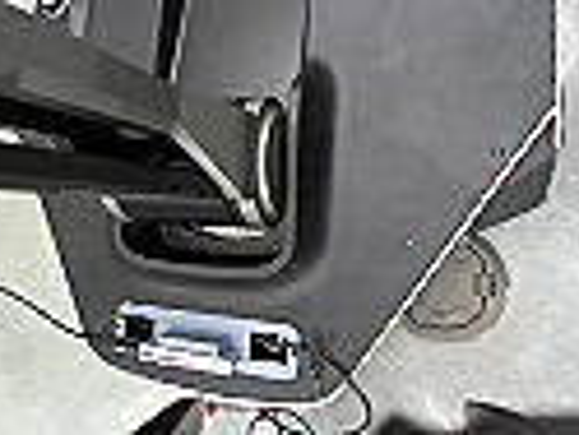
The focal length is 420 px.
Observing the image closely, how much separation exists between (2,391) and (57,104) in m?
1.109

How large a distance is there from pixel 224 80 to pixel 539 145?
340 mm

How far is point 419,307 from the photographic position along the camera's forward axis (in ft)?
2.155

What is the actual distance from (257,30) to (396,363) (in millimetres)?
546

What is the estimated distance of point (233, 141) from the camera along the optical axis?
337 millimetres

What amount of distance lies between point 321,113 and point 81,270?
0.348m

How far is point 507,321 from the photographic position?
0.644 meters

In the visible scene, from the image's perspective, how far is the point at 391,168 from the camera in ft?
1.289

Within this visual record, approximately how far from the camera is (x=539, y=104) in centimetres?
36.5

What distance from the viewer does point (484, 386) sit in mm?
653

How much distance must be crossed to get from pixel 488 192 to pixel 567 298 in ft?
1.212

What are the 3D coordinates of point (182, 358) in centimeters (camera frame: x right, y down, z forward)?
(-10.5, 14.0, 40.9)

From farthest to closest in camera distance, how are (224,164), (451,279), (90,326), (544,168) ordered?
(451,279) > (90,326) > (544,168) > (224,164)

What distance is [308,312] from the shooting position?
40.3cm

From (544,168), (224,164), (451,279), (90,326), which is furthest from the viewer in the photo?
(451,279)

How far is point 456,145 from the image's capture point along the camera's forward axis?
1.245 ft

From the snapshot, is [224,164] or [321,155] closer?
[224,164]

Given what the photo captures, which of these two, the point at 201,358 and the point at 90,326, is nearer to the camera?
the point at 201,358

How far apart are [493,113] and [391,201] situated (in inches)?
4.57

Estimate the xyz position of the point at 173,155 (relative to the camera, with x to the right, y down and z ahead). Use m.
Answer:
(-0.089, -0.048, 0.320)

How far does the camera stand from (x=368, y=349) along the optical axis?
0.385 metres

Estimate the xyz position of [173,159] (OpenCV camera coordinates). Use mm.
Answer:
(-90, -45, 322)
